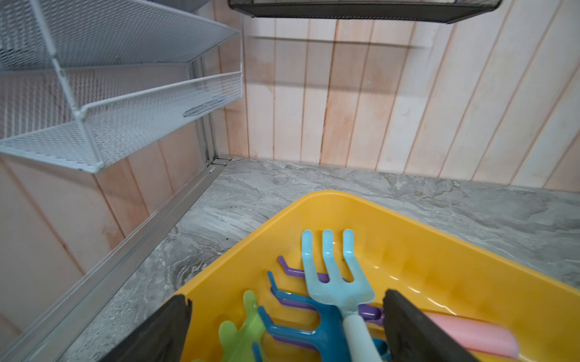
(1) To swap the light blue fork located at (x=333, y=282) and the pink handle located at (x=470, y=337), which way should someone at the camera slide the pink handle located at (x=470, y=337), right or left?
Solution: left
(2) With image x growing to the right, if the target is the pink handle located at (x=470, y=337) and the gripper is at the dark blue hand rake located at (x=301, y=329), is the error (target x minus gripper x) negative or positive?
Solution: positive
